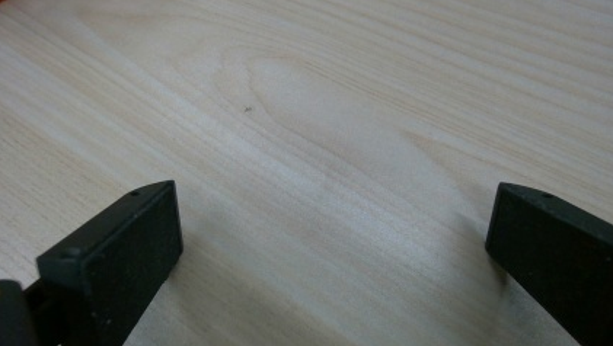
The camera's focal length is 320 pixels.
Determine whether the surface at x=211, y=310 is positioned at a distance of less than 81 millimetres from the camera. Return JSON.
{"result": false}
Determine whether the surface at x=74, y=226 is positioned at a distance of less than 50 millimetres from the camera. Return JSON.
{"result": false}
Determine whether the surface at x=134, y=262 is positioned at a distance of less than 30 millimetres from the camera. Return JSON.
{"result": false}
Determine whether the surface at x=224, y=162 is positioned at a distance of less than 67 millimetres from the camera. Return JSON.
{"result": false}
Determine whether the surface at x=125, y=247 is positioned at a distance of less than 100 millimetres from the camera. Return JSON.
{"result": true}
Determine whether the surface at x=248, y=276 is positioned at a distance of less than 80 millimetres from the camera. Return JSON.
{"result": false}
